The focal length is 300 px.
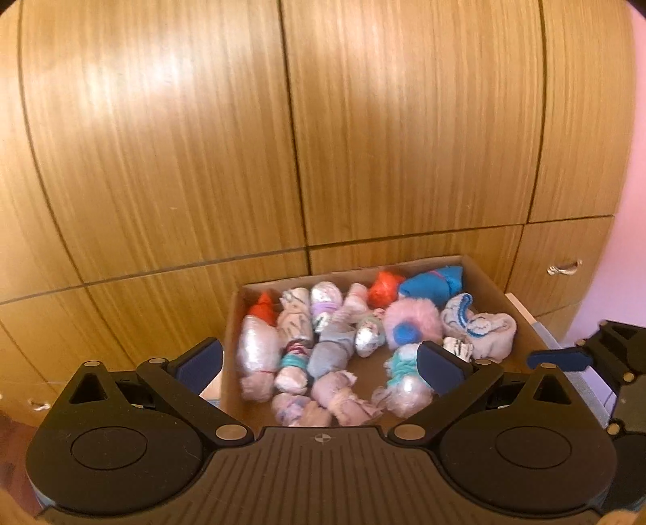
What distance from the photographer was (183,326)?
1.327ft

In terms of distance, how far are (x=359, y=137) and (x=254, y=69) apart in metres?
0.13

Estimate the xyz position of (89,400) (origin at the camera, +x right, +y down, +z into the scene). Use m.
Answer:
(-0.072, 0.039, 0.066)

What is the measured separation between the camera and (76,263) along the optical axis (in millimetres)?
316

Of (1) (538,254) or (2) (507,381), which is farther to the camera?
(1) (538,254)

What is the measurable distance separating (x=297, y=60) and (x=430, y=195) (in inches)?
8.44

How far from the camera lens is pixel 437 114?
0.934ft

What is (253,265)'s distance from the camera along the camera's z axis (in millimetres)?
365

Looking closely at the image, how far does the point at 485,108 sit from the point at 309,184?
229 mm

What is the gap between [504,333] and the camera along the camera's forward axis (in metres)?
0.27

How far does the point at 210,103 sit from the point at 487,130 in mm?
310

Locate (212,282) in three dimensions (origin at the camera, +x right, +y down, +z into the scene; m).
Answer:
(-0.143, 0.012, 0.370)

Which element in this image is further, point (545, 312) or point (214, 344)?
point (545, 312)

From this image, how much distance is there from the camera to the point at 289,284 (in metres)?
0.38

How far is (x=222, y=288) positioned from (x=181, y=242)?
83 millimetres

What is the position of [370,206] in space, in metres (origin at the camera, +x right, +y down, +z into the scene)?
(0.053, -0.076, 0.342)

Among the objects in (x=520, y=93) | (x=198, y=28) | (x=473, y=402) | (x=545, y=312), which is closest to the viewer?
(x=473, y=402)

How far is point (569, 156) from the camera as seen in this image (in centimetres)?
32.8

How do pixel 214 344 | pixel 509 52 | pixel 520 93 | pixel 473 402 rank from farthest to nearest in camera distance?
pixel 520 93, pixel 509 52, pixel 214 344, pixel 473 402

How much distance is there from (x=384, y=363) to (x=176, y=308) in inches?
11.14

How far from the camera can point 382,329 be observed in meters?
0.31

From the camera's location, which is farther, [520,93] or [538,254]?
[538,254]

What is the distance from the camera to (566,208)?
1.253 feet
